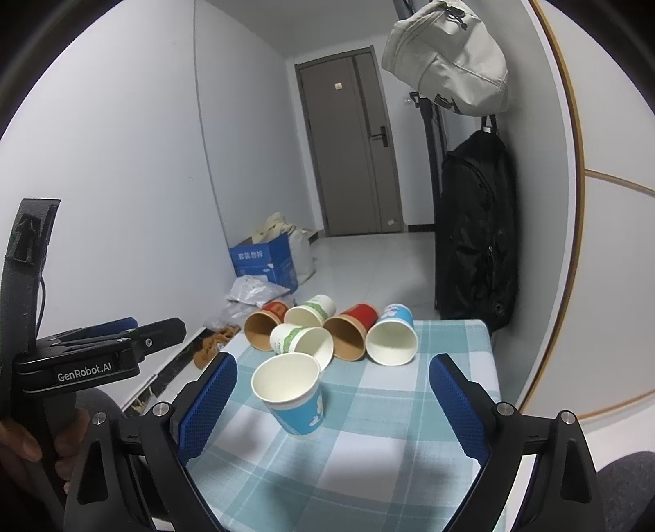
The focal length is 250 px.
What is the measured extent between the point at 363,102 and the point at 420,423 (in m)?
2.581

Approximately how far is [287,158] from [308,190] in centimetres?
49.7

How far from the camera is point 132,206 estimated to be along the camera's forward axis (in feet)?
2.519

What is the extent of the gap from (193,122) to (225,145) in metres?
0.303

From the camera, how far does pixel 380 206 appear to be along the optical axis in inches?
95.12

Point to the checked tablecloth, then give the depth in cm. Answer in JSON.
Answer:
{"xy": [380, 446], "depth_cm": 21.7}

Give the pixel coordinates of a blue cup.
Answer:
(294, 395)

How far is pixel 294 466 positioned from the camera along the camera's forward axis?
0.208 metres

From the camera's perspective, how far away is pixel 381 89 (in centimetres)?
184.7

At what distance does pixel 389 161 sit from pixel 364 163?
25.0 centimetres

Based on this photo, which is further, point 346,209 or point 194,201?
point 346,209

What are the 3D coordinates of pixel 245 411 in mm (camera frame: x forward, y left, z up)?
(284, 116, -166)

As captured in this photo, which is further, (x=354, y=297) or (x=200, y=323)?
(x=354, y=297)

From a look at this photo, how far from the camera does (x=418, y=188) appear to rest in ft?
7.229

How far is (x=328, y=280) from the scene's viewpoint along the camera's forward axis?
166.3 centimetres

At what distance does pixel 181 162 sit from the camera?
99.7 cm

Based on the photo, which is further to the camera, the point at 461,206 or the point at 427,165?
the point at 427,165

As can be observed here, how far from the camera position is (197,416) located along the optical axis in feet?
0.223

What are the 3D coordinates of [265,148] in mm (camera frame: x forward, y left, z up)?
(1728, 533, 1062)
